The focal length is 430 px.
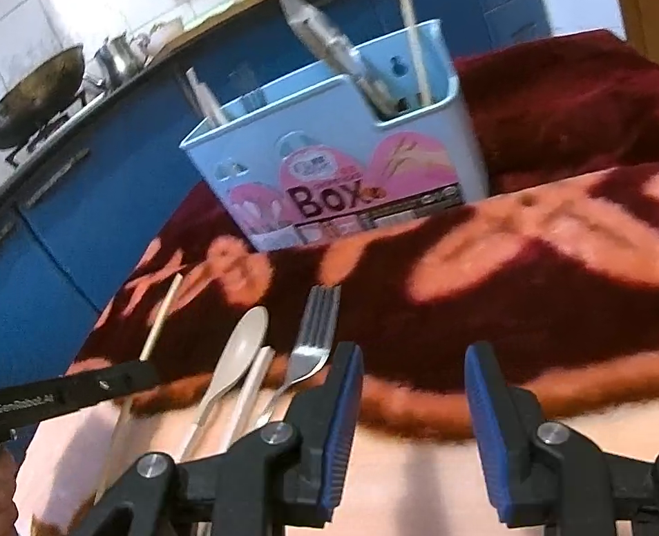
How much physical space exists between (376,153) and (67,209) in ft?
2.129

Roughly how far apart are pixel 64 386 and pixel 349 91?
0.217m

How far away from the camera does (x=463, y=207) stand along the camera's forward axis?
25.0 cm

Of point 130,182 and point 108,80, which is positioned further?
point 108,80

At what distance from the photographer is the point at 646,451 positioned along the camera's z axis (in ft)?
0.335

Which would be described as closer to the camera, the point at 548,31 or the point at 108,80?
the point at 108,80

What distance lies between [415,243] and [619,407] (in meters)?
0.153

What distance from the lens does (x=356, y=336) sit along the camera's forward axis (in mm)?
215

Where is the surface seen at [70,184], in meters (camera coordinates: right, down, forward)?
(-0.469, -0.137, 0.644)

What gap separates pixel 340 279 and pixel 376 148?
0.265 ft

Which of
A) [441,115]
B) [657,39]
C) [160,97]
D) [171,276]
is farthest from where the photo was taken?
[657,39]

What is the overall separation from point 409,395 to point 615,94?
0.268 metres

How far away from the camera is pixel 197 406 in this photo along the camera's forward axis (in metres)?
0.238

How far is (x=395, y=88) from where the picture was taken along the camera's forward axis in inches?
10.71

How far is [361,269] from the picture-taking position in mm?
255

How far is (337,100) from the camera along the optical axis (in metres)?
0.226

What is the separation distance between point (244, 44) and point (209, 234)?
1.611ft

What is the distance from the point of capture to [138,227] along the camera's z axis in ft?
2.413

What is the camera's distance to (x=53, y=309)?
0.678 m

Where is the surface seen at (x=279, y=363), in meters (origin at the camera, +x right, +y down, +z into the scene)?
(-0.029, 0.052, 0.230)

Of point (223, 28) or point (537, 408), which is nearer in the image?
point (537, 408)

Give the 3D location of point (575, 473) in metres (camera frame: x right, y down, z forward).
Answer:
(0.042, 0.038, 0.061)

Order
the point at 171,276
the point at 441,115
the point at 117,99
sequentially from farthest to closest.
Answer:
1. the point at 117,99
2. the point at 171,276
3. the point at 441,115
